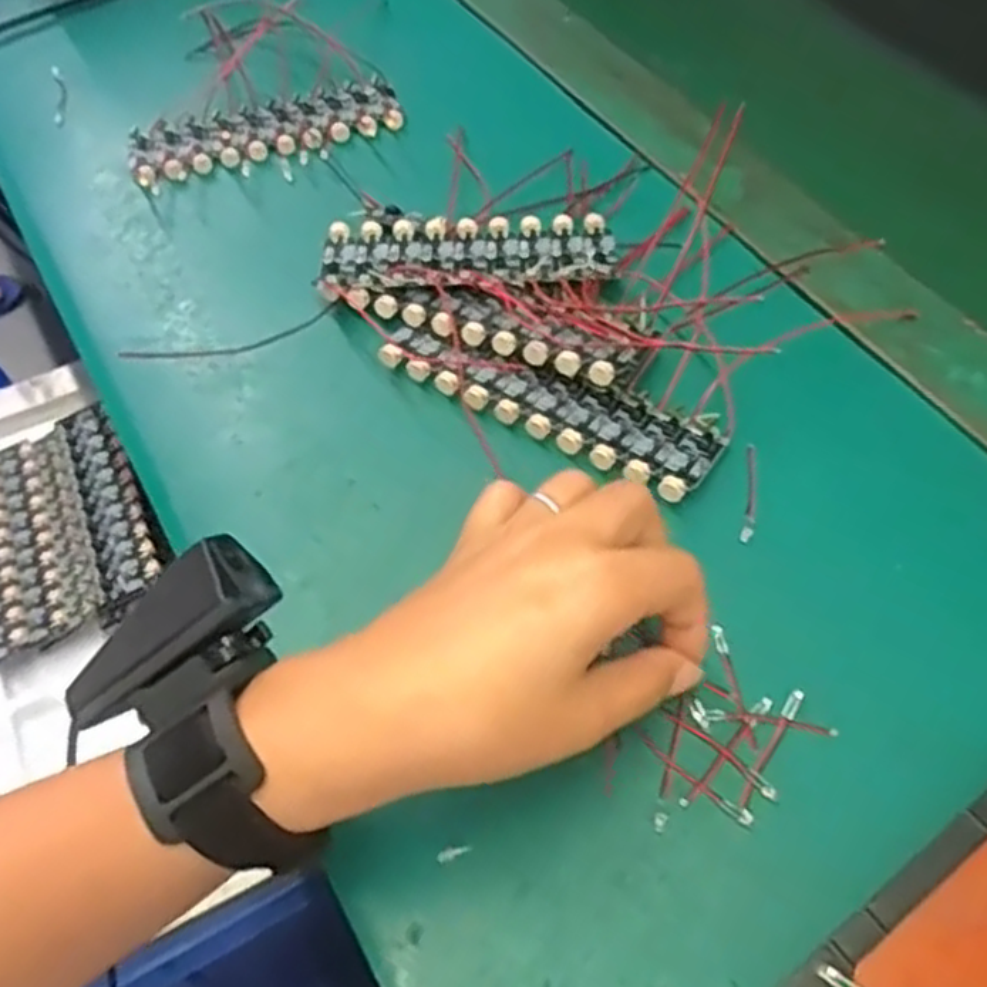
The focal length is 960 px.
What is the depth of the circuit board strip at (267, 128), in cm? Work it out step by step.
Edges: (128, 166), (404, 111)
Physical span ~ 16.1 cm
Span in pixels = sqrt((404 - 128)**2 + (166 - 111)**2) = 281 px
Depth = focal length * physical span / span in pixels = 960 * 16.1 / 281 = 55.0 cm
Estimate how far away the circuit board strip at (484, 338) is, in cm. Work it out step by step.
Edges: (326, 299), (645, 350)
Physical span ~ 14.8 cm
Span in pixels = sqrt((645 - 326)**2 + (350 - 299)**2) = 323 px
Depth = focal length * physical span / span in pixels = 960 * 14.8 / 323 = 44.0 cm
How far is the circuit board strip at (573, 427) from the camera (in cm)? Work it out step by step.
Edges: (393, 337), (709, 473)
Physical span ~ 15.1 cm
Span in pixels = sqrt((709 - 393)**2 + (473 - 337)**2) = 344 px
Depth = focal length * physical span / span in pixels = 960 * 15.1 / 344 = 42.1 cm
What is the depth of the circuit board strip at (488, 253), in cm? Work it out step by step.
Edges: (322, 248), (619, 250)
Physical span ~ 14.4 cm
Span in pixels = sqrt((619 - 322)**2 + (250 - 248)**2) = 297 px
Depth = focal length * physical span / span in pixels = 960 * 14.4 / 297 = 46.5 cm
